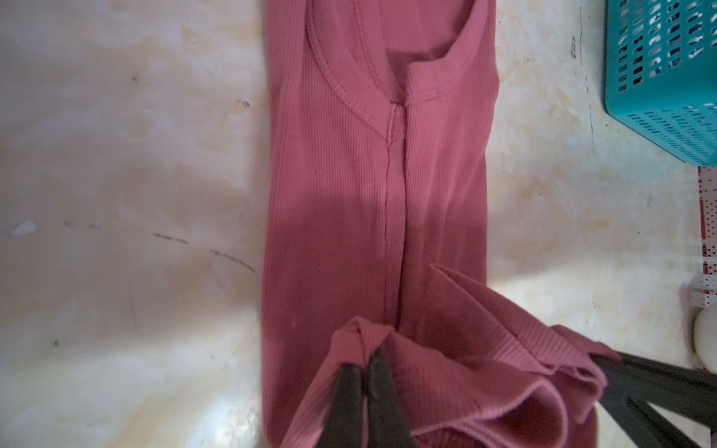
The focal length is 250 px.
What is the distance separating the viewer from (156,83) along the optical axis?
4.54 inches

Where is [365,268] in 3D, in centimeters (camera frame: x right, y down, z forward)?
(0.3, 2.7, 15.0)

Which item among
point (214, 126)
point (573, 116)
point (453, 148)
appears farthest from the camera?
point (573, 116)

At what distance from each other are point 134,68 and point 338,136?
96mm

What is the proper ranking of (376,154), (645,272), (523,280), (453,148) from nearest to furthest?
(376,154) < (453,148) < (523,280) < (645,272)

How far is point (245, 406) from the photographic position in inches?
5.06

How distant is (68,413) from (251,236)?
0.310 ft

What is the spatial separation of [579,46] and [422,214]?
0.292 metres

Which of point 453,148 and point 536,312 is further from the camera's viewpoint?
point 536,312

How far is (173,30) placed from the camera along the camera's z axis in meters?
0.118

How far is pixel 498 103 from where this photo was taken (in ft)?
0.707

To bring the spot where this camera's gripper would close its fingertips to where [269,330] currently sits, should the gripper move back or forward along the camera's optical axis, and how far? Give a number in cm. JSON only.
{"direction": "forward", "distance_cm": 3.5}

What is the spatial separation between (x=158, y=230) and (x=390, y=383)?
11.6 cm

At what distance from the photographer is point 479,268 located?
0.643ft

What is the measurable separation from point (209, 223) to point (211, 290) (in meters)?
0.031

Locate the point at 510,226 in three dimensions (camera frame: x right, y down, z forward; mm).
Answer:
(132, 4, 220)

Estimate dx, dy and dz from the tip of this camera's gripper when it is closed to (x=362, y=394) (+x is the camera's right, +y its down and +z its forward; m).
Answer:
(0.000, -0.004, -0.023)

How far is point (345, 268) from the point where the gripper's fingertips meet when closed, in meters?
0.057

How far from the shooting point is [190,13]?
0.121m

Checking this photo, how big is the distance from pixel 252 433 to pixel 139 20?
0.636ft

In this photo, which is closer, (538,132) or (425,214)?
(425,214)

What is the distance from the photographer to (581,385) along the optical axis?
0.359ft

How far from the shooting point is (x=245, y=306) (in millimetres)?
129

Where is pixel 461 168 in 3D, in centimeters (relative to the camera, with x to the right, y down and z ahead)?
(7.5, -3.7, 18.7)

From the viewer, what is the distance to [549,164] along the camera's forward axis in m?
0.248

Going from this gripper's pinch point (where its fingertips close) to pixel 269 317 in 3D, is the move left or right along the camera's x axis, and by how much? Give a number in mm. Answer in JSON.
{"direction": "left", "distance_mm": 47}

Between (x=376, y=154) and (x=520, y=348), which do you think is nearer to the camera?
(x=520, y=348)
